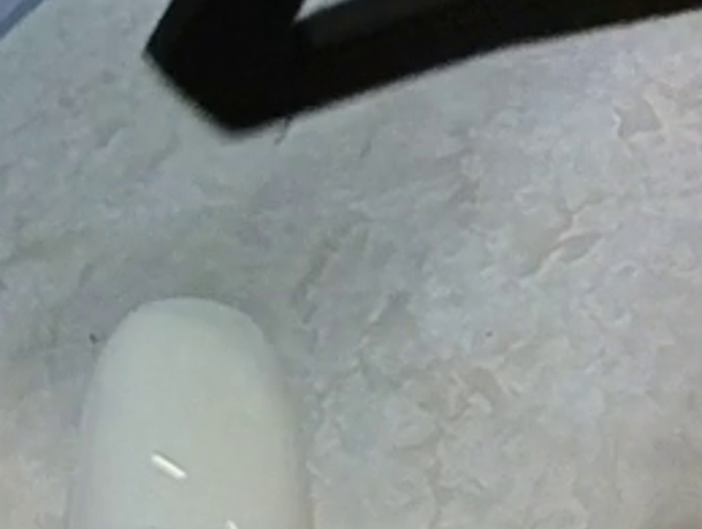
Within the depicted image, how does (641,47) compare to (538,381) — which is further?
(641,47)

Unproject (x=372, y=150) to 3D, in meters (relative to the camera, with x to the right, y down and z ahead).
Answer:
(0.013, -0.068, 0.552)

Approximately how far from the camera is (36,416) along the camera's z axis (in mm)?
445

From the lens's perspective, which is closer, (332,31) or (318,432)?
(332,31)

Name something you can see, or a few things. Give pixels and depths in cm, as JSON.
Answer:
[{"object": "glossy white pebble-shaped charging case", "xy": [182, 514], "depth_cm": 7.6}]

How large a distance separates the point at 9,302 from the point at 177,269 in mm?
101

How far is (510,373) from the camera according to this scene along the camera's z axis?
1.411 feet

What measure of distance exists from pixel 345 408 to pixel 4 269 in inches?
9.15

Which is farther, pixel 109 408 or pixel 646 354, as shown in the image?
pixel 646 354

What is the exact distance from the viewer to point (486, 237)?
19.32 inches

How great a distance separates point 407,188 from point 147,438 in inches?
17.68

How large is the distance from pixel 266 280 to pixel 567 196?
172 millimetres

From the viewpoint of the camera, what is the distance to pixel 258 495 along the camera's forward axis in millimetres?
79

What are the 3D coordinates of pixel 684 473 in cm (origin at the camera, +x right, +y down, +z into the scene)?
(14.7, 9.1, 38.2)

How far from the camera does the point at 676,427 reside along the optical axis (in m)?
0.397

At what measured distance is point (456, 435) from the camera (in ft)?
1.351

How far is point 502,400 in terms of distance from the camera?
0.421 metres

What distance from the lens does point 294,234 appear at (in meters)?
0.511
